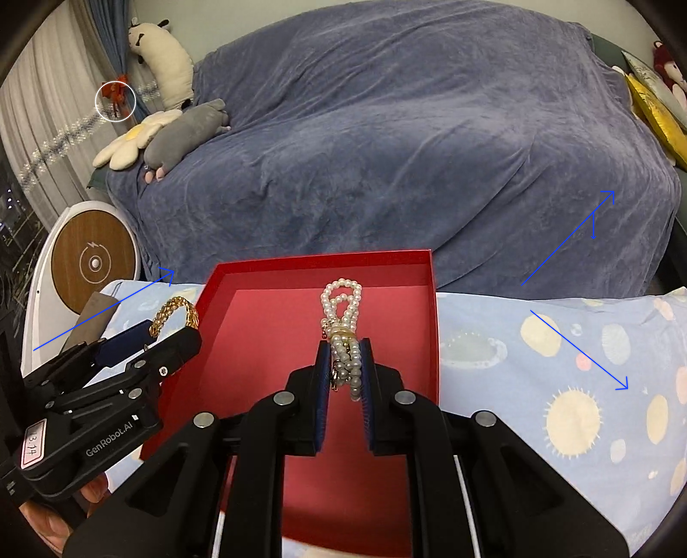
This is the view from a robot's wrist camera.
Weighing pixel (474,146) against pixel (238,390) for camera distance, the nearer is pixel (238,390).
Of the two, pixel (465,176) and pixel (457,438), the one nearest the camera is pixel (457,438).
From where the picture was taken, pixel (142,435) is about 7 cm away.
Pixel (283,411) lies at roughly 7 cm from the camera.
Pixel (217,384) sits 24 cm from the camera.
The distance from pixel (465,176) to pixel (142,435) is 65 cm.
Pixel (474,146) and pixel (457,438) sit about 62 cm from each other.
